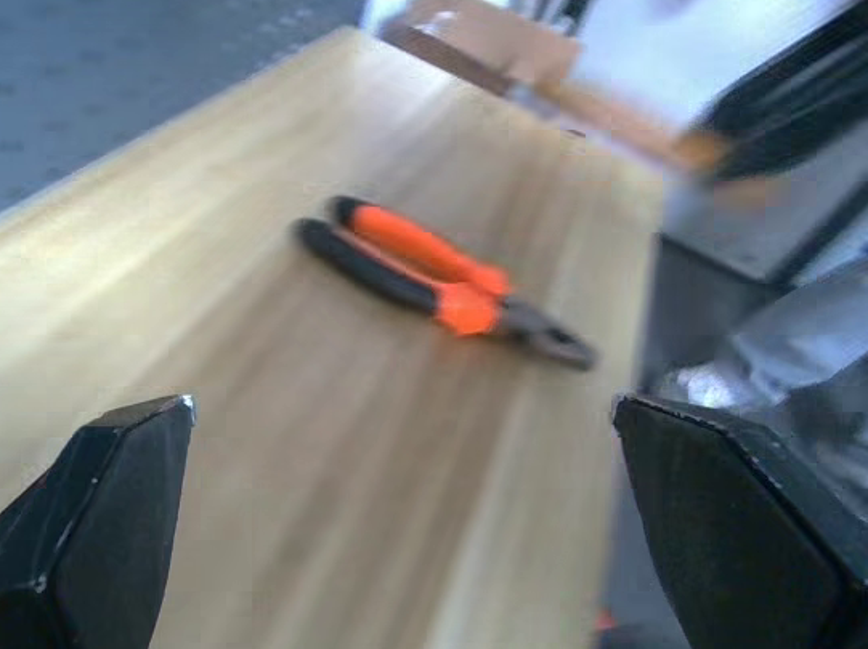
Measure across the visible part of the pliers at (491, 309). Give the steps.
Actual size ≈ 15.3 cm
Endpoints: (330, 222), (592, 363)
Apparent size = √((592 − 330)² + (363 − 222)²) = 298 px
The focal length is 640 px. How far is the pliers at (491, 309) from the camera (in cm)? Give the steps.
Depth = focal length × actual size ÷ apparent size = 640 × 15.3 ÷ 298 = 32.9 cm
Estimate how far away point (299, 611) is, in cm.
20.6
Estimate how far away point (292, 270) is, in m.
0.31
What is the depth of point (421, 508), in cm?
24.2
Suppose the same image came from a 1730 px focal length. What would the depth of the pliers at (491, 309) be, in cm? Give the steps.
Depth = focal length × actual size ÷ apparent size = 1730 × 15.3 ÷ 298 = 88.8 cm
